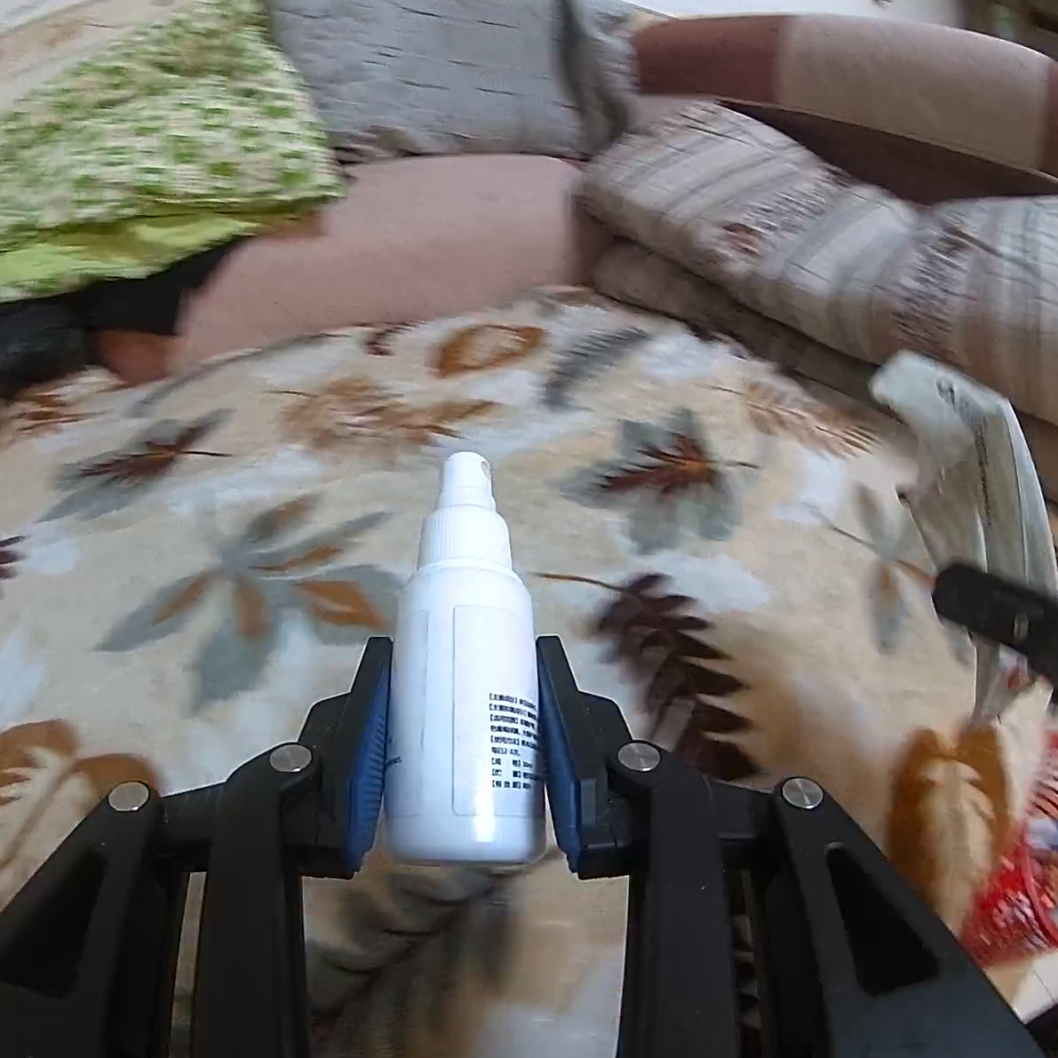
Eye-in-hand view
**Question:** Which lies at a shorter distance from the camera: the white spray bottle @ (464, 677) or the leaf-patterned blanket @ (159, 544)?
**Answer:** The white spray bottle.

